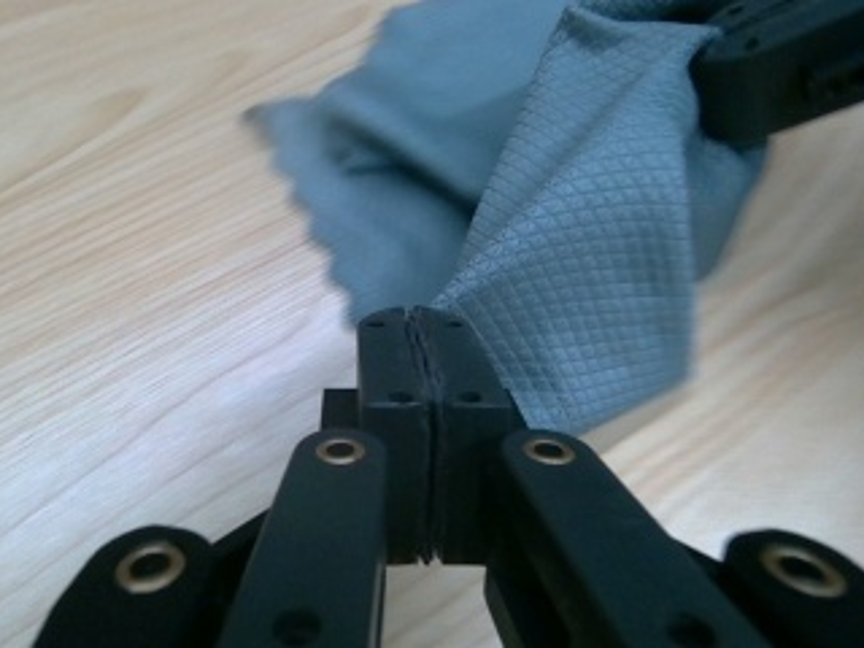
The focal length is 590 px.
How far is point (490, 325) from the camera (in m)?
0.103
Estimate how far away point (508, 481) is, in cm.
6.7
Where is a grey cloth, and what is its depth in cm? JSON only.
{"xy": [519, 193], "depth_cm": 11.5}
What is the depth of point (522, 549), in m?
0.065
